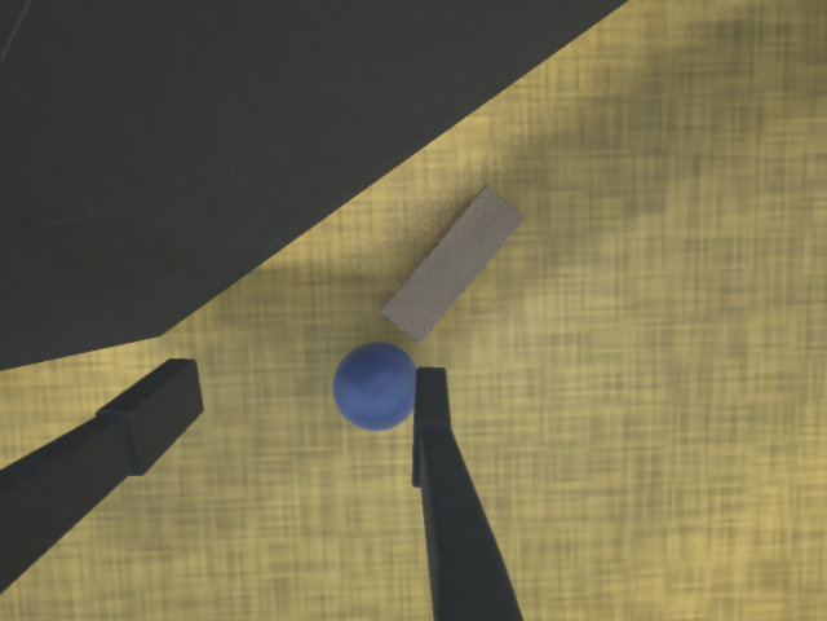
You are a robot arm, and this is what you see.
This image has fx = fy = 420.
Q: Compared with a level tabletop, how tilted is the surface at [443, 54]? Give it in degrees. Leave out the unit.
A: 90
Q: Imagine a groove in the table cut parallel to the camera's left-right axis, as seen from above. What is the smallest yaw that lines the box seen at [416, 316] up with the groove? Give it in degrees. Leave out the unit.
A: 50
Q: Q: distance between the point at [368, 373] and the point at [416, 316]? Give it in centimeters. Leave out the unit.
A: 3.6
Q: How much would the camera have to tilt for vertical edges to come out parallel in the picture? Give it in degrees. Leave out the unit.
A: 86
